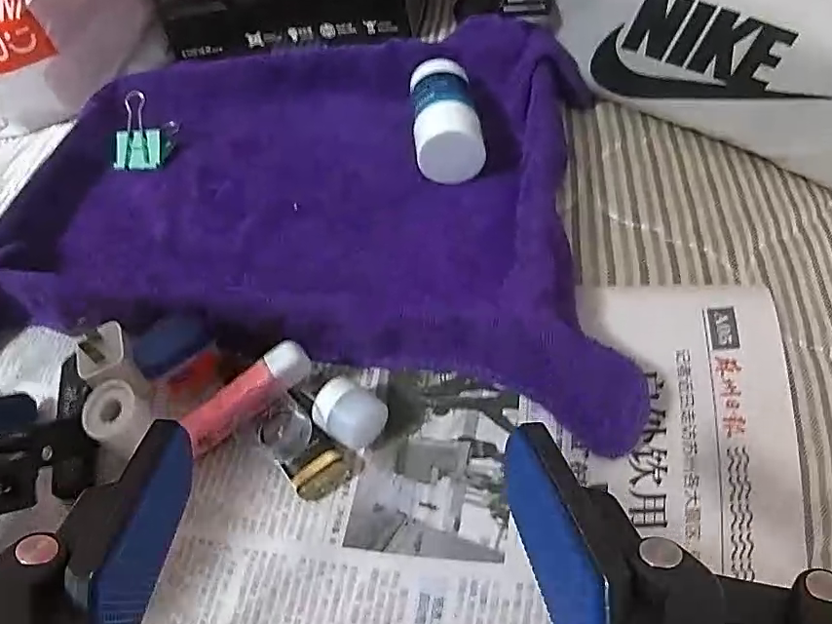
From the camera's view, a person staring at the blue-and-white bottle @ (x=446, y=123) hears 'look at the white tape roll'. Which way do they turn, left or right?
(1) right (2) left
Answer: (2)
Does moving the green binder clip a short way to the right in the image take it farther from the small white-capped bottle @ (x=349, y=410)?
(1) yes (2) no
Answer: (2)
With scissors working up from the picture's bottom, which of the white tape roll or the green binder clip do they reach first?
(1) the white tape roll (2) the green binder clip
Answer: (1)
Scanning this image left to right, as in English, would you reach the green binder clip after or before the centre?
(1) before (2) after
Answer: (1)
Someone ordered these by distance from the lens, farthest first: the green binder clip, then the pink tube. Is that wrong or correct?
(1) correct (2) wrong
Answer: (1)
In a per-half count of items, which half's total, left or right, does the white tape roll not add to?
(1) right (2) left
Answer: (1)
